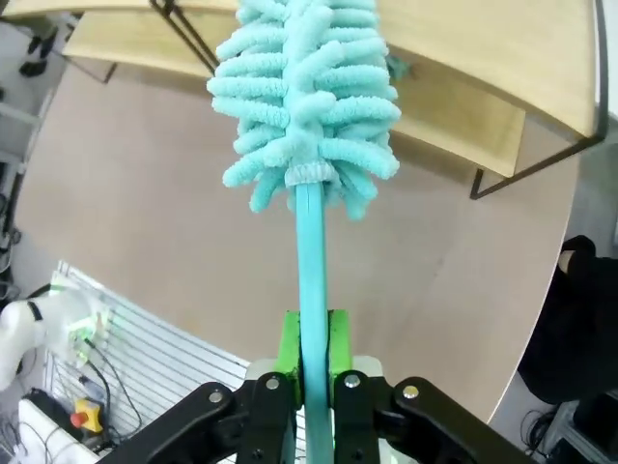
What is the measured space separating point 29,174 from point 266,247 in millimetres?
685

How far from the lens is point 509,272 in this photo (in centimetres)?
54.3

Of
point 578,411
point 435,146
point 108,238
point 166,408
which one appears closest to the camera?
point 435,146

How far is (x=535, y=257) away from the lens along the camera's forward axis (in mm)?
536

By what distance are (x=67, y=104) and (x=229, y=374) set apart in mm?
767

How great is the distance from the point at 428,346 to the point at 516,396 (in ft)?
3.88

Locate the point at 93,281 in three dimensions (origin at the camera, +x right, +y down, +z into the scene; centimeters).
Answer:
(-57.0, 11.3, 77.9)

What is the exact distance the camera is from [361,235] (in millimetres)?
580

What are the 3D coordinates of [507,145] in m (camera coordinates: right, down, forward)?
(0.250, -0.119, 0.395)

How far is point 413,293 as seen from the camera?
0.56m

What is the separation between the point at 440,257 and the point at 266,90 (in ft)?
1.66

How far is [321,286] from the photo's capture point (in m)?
0.13

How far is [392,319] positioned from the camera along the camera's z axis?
0.57 m

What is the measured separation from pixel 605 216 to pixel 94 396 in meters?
2.10

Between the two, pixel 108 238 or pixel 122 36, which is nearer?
pixel 122 36

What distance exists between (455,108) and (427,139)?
0.198ft

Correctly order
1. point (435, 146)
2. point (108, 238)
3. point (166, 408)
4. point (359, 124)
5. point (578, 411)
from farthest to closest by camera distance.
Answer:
point (578, 411) > point (166, 408) > point (108, 238) > point (435, 146) > point (359, 124)

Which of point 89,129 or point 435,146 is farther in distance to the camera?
point 89,129

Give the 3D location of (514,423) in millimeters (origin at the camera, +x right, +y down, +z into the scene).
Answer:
(944, 876, 1301)

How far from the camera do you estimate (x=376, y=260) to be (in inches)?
22.64

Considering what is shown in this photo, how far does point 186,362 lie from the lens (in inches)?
29.43

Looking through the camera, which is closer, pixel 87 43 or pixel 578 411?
pixel 87 43

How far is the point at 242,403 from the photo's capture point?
9.9cm
